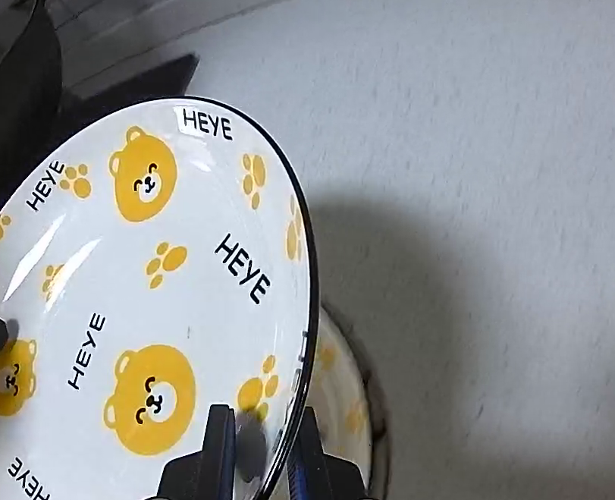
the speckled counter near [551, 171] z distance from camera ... 21.7 cm
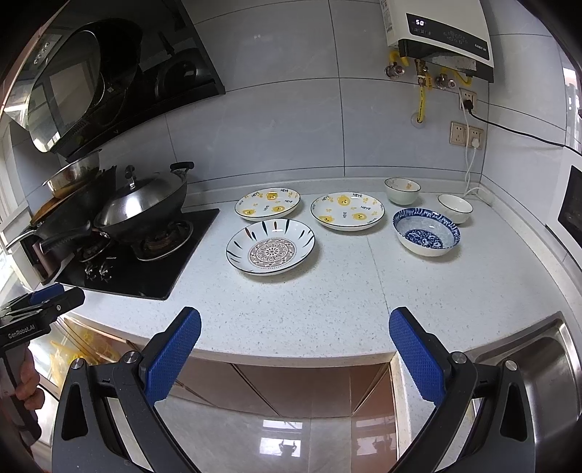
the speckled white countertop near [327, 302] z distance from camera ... 37.0 cm
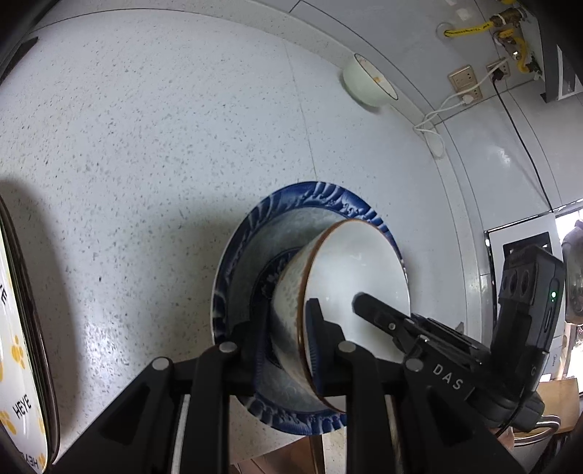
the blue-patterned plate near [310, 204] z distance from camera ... 14.5 cm
